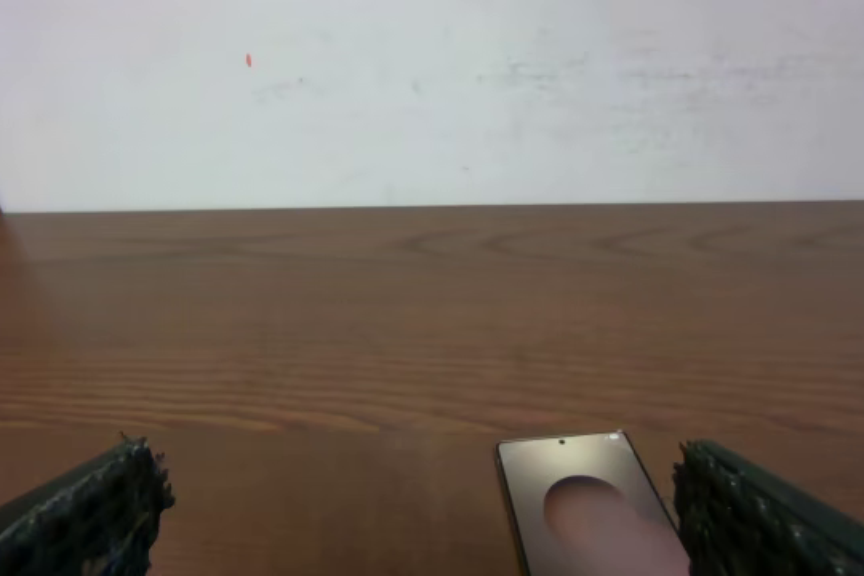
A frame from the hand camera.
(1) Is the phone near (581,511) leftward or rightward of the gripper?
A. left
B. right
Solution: B
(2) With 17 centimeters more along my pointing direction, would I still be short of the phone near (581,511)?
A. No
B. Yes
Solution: A
